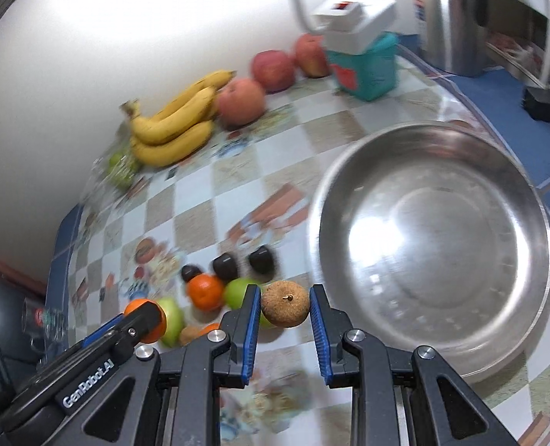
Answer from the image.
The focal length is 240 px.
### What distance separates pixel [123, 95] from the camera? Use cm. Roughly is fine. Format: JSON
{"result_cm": 35}

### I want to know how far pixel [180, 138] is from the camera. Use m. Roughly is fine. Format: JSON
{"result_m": 0.33}

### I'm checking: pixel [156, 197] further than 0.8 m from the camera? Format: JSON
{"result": false}

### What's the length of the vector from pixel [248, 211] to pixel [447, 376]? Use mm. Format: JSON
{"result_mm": 231}

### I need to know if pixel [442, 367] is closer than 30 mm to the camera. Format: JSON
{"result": false}

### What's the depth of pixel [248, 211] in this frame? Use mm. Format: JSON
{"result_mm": 254}

